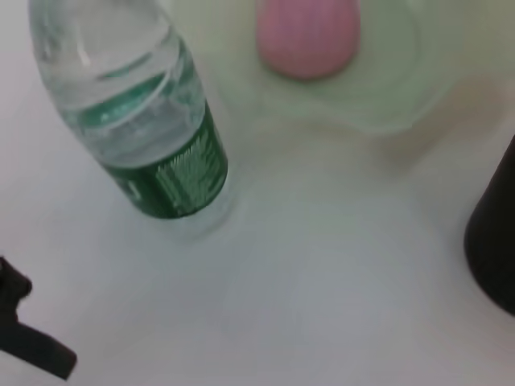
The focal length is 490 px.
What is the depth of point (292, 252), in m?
0.266
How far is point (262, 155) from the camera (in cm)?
29.8
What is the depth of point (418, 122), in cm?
29.4
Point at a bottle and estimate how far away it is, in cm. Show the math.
Location: (136, 121)
Opposite edges: (67, 125), (200, 80)
Span in the image = √((200 − 67)² + (125 − 80)²) = 140 px
True span ≈ 5.7 cm
Distance = focal length × true span ÷ span in the image = 490 × 5.7 ÷ 140 = 19.9 cm
